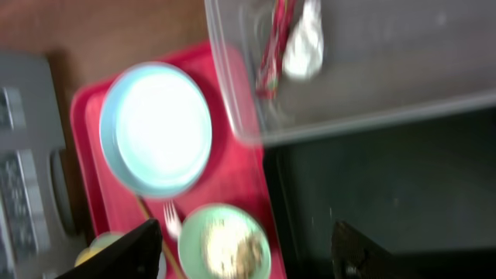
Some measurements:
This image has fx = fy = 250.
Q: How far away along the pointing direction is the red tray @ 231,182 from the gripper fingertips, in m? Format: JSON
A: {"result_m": 0.215}
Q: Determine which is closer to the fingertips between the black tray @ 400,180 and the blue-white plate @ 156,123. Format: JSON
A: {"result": "black tray"}
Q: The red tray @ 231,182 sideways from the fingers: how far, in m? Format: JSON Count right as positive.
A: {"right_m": -0.021}
